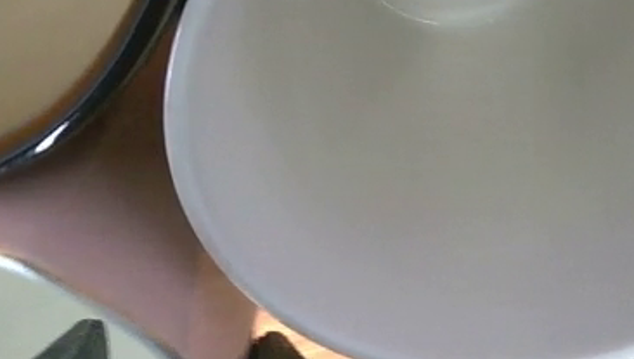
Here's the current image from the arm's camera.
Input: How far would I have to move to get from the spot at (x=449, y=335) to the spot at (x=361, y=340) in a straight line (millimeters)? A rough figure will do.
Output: about 14 mm
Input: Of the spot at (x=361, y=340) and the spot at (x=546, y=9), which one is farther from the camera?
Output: the spot at (x=546, y=9)
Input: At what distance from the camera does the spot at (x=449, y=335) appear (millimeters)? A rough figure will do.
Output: about 116 mm
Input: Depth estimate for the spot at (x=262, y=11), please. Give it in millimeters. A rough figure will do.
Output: about 105 mm
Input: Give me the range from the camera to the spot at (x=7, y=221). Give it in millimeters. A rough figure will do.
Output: about 101 mm
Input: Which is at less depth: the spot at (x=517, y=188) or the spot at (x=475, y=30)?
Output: the spot at (x=517, y=188)
